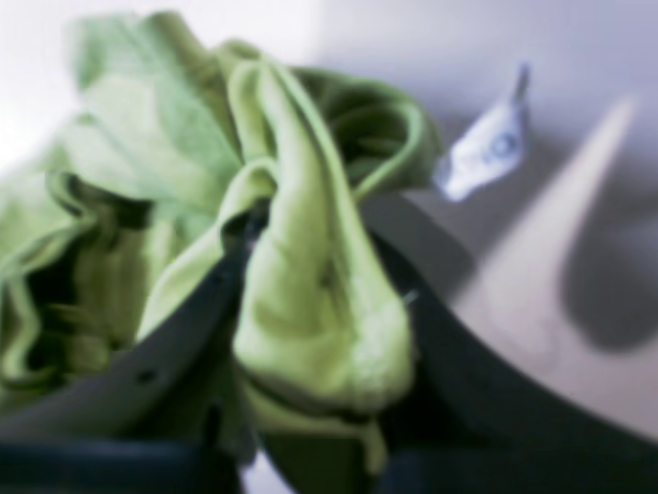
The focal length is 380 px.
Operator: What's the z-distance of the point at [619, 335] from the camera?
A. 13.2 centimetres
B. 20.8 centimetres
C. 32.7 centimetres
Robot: A
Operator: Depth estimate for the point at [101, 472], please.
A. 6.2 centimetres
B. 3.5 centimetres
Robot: B
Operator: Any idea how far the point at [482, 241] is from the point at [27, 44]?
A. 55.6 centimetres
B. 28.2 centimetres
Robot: B
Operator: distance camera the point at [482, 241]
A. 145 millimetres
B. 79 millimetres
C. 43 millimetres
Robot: A
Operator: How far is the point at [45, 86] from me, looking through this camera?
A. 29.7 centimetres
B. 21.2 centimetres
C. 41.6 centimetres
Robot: B
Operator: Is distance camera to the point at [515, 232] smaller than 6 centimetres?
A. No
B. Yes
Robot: A
